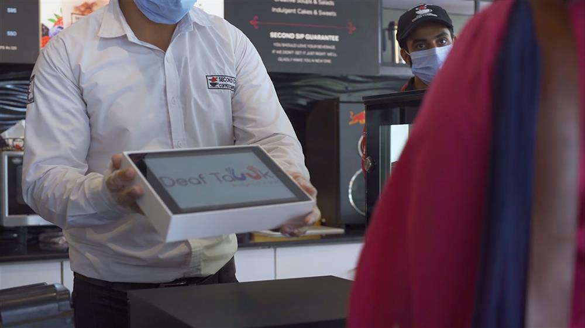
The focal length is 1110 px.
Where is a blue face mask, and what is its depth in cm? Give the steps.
Pixel: (429, 62)
Edge pixels: (414, 74), (452, 44)
Span in pixels = √((452 - 414)² + (74 - 44)²) = 48 px
Real span ≈ 14.6 cm
Depth = focal length · real span / span in pixels = 1110 · 14.6 / 48 = 337.6 cm
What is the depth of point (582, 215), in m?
1.68
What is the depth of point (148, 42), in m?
2.52
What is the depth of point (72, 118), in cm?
243.0
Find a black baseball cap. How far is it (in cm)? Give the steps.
Pixel: (420, 19)
Edge pixels: (398, 27), (446, 11)
Span in pixels = √((446 - 398)² + (27 - 11)²) = 51 px
Real span ≈ 15.6 cm
Depth = focal length · real span / span in pixels = 1110 · 15.6 / 51 = 339.5 cm
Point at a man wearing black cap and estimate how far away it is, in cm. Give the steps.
Pixel: (424, 42)
Edge pixels: (418, 89), (429, 4)
Span in pixels = √((429 - 418)² + (89 - 4)²) = 86 px
Real span ≈ 26.0 cm
Depth = focal length · real span / span in pixels = 1110 · 26.0 / 86 = 335.6 cm
